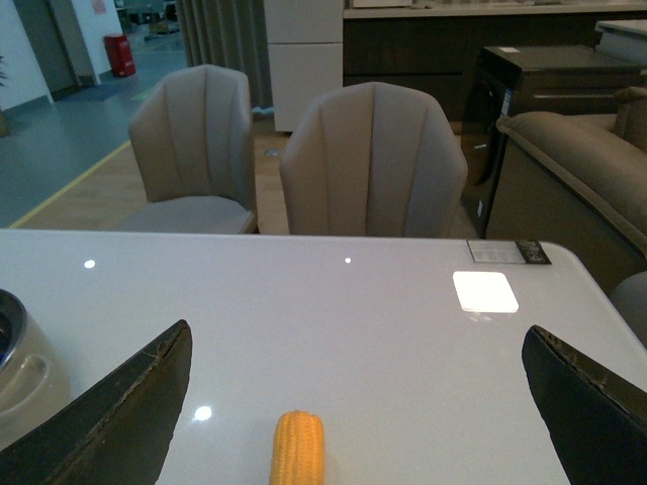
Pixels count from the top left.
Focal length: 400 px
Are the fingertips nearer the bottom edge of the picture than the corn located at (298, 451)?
No
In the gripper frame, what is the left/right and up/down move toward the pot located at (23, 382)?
0.291 m to the left, then 0.228 m down
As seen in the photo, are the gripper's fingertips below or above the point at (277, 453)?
Above
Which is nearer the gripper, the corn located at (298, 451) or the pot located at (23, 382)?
The corn
